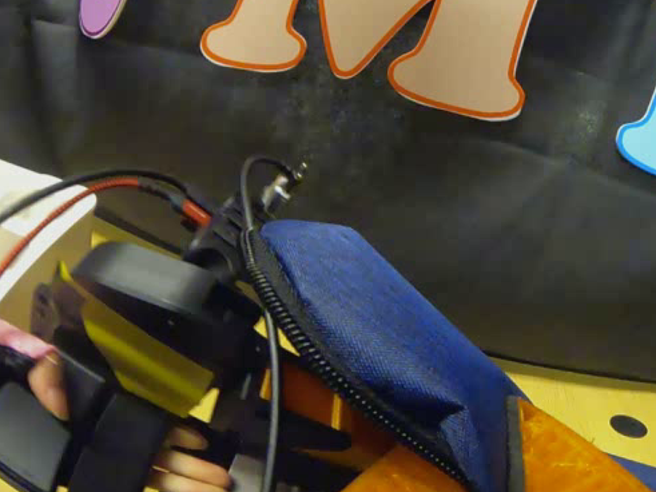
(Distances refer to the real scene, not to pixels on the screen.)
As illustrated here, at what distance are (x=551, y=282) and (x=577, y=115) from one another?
22.6cm

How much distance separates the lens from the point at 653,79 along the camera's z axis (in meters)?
0.331

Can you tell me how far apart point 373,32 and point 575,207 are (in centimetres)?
31.0

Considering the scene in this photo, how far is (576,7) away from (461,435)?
465 mm

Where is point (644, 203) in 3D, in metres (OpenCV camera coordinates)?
(0.350, -0.052, 0.379)

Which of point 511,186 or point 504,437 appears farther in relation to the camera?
point 511,186

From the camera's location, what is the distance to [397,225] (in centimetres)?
47.7

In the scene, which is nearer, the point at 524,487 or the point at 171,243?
the point at 524,487

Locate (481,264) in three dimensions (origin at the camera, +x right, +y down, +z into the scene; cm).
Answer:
(17.5, 2.5, 46.6)

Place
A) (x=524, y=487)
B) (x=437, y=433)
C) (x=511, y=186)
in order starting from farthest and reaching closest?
(x=511, y=186)
(x=437, y=433)
(x=524, y=487)

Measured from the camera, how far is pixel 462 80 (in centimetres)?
39.0

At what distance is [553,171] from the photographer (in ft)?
1.314

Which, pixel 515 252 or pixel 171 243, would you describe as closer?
pixel 515 252

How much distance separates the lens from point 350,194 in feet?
1.570

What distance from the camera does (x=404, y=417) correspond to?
104mm

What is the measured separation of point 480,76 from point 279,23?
0.228 meters

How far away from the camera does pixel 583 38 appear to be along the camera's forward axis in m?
0.340

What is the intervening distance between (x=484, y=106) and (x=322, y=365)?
38.4 cm

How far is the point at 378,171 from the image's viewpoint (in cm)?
45.8

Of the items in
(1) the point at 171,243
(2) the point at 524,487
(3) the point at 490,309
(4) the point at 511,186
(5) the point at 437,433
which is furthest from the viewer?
(1) the point at 171,243

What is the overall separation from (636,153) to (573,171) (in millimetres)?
79

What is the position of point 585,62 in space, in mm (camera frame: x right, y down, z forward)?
(255, -225, 349)

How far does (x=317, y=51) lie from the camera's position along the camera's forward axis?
415mm
